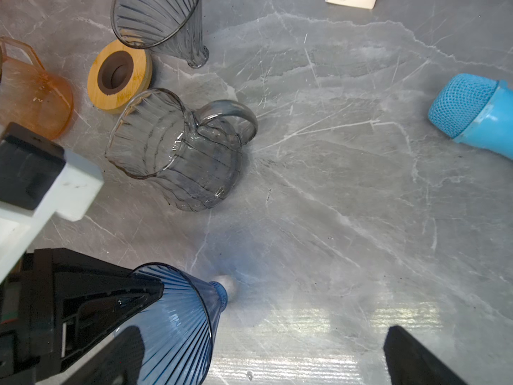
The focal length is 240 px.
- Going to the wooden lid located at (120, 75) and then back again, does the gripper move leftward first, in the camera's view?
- Yes.
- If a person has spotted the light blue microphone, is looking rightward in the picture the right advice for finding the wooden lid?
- No.
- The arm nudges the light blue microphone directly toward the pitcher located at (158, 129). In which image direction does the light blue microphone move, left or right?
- Left.
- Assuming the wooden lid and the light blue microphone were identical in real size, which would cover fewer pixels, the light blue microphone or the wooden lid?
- The wooden lid.
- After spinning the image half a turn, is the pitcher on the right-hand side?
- Yes.
